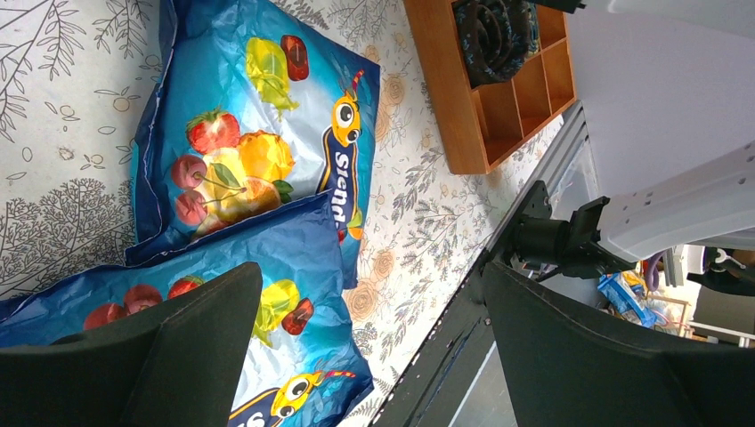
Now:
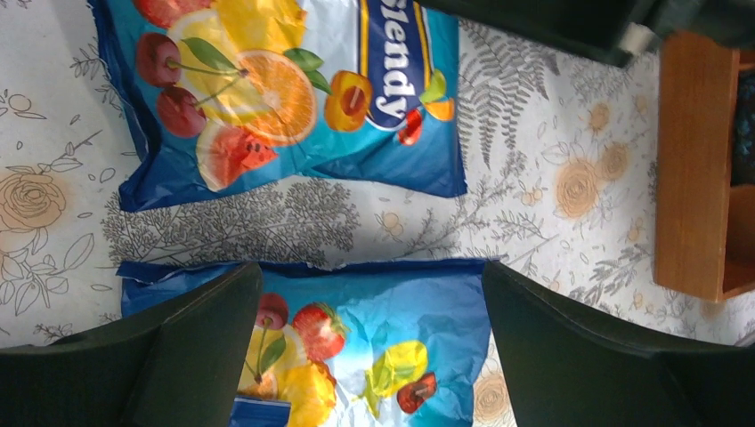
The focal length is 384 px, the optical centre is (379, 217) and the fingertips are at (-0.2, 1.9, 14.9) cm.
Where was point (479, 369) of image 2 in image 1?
[347, 282]
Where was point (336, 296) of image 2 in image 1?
[198, 266]
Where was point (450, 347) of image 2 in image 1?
[314, 274]
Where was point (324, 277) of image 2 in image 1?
[181, 255]
